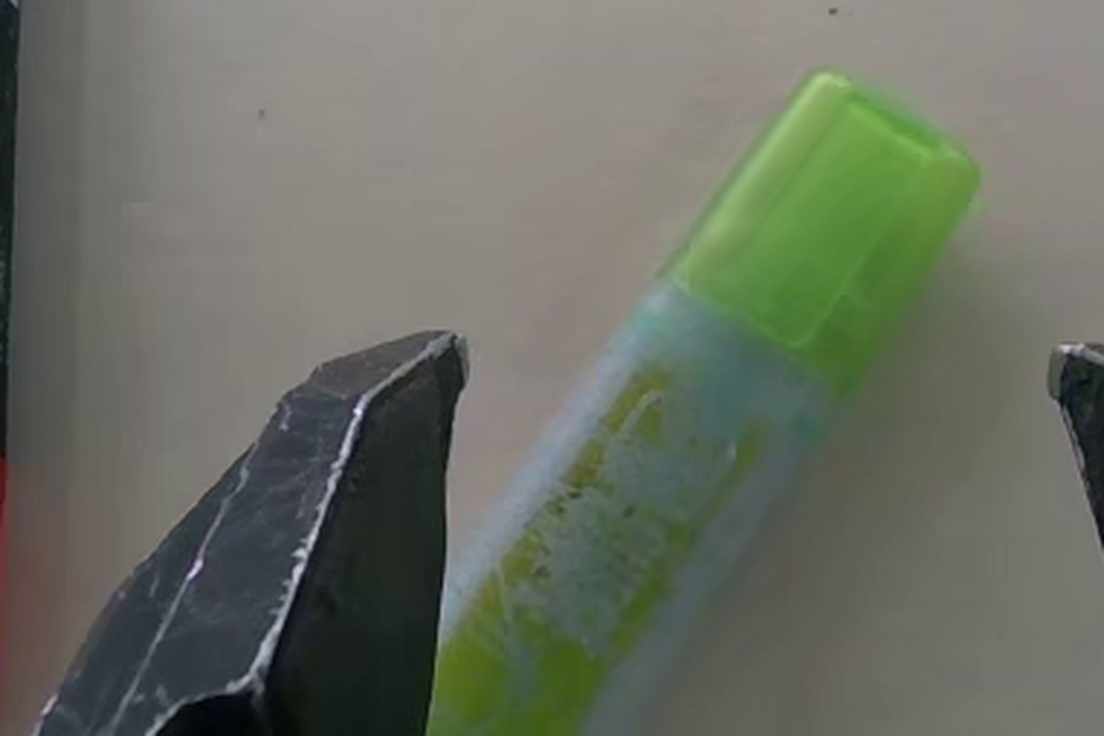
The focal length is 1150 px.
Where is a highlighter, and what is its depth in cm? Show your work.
Location: (708, 441)
Edge pixels: (565, 411), (751, 534)
Size in the image = sqrt((751 - 565)^2 + (534 - 411)^2) = 223 px
Physical size: about 2.3 cm
Depth = focal length * physical size / size in the image = 1150 * 2.3 / 223 = 11.9 cm
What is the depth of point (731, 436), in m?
0.12
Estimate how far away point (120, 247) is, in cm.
12.8
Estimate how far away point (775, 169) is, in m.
0.13
